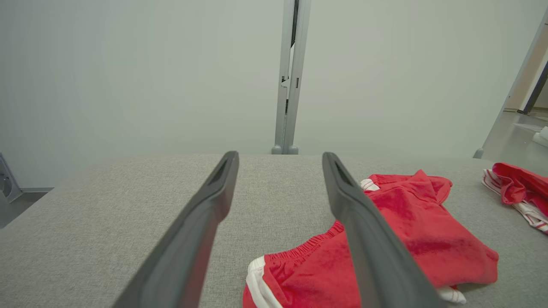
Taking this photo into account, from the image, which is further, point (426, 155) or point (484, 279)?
point (426, 155)

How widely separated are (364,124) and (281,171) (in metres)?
0.559

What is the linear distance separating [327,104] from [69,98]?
2.869 feet

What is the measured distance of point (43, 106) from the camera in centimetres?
64.5

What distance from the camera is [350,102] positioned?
2.582 feet

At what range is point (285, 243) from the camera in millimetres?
260

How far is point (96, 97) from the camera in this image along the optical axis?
2.169 ft

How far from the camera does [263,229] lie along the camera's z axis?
0.909ft

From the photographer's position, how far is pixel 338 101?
77.8 centimetres

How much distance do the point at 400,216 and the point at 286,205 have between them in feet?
0.500

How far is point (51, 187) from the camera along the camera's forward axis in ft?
2.495

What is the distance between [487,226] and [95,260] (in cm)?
53.9

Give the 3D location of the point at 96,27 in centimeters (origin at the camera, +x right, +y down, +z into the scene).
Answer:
(-52.2, -34.6, 58.0)

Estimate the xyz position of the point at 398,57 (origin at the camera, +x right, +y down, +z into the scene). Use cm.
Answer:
(44.0, -31.7, 73.6)

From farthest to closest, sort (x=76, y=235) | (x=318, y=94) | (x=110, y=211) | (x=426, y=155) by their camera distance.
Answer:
(x=426, y=155)
(x=318, y=94)
(x=110, y=211)
(x=76, y=235)

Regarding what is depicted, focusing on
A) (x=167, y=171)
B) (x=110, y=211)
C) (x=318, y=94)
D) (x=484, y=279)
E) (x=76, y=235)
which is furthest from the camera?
(x=318, y=94)

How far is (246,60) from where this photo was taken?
0.680 metres

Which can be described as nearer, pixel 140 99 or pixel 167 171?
pixel 167 171

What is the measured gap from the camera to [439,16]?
0.694 meters

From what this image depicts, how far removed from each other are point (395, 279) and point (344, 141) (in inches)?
33.12

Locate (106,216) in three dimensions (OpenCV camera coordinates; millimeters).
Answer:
(-237, 99, 283)

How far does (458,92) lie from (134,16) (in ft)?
3.906

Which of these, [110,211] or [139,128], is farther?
[139,128]
